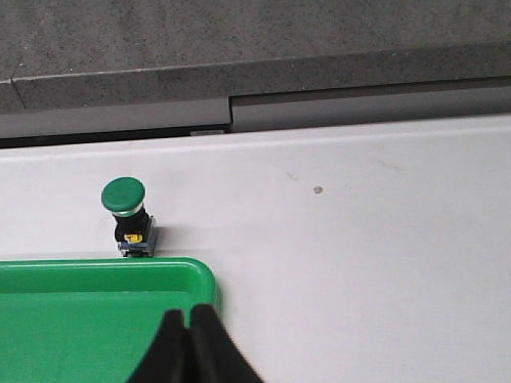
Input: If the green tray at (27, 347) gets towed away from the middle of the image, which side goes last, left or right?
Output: right
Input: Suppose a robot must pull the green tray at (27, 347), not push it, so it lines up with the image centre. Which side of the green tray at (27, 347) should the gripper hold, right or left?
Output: right
